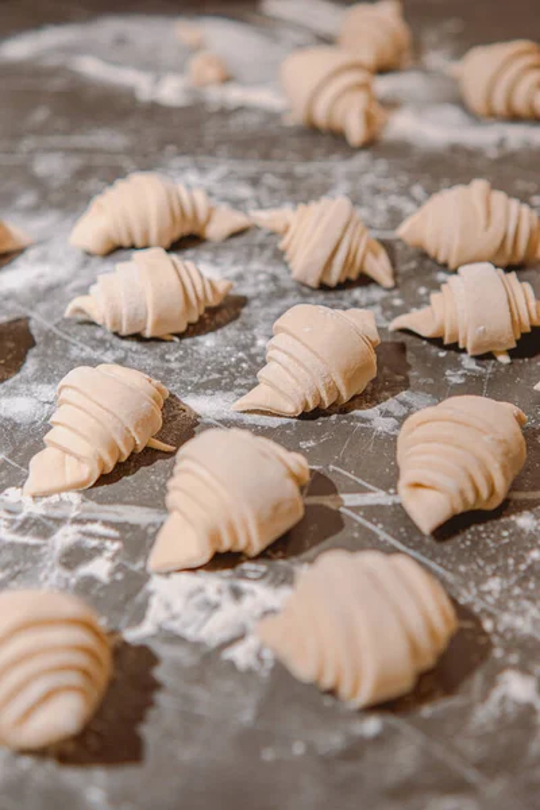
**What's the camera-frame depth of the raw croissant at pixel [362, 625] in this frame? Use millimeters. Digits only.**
566

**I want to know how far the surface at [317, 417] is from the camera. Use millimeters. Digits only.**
744

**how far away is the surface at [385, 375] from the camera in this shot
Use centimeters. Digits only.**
78

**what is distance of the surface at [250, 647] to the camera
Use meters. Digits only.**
0.62

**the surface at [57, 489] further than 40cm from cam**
yes

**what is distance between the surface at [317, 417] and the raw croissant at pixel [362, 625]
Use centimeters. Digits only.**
20

